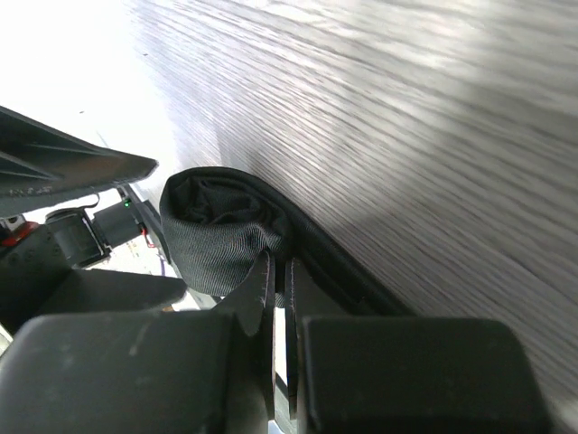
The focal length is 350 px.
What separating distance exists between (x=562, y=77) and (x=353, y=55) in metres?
0.04

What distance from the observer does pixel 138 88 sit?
0.835ft

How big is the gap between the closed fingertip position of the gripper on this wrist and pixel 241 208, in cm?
2.9

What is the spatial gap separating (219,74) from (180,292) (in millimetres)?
127

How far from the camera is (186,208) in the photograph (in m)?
0.15

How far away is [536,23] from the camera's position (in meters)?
0.05

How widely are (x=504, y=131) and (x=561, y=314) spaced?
38 millimetres

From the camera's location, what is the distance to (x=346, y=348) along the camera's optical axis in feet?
0.12

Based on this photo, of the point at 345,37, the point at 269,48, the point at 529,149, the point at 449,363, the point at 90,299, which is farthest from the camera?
the point at 90,299

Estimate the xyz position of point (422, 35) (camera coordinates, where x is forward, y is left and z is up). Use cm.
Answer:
(6.7, -2.5, 3.5)

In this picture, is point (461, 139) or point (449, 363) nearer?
point (449, 363)

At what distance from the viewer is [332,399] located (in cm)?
3.5

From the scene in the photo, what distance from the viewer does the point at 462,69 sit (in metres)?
0.06

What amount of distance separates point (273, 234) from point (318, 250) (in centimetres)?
1.8

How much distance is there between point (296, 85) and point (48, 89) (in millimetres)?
743

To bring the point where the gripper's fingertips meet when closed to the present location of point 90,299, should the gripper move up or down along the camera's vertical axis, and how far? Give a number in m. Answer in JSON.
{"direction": "down", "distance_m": 0.030}

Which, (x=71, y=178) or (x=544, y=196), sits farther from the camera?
(x=71, y=178)

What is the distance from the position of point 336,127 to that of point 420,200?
3.1 centimetres

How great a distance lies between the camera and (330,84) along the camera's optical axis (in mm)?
93

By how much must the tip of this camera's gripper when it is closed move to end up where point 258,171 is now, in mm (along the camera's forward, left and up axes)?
(3, 11, 37)

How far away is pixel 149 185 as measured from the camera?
0.42 metres

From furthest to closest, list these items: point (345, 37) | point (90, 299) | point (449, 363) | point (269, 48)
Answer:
point (90, 299)
point (269, 48)
point (345, 37)
point (449, 363)

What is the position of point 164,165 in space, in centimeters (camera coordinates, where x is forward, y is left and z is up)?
(29.9, 10.7, 4.4)

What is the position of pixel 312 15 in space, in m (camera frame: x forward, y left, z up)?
(0.088, -0.005, 0.050)

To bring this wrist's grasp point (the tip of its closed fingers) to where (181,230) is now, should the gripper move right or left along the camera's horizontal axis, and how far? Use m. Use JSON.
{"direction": "left", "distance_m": 0.041}

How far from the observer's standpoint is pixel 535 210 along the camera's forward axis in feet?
0.21

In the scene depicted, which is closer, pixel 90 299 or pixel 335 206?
pixel 335 206
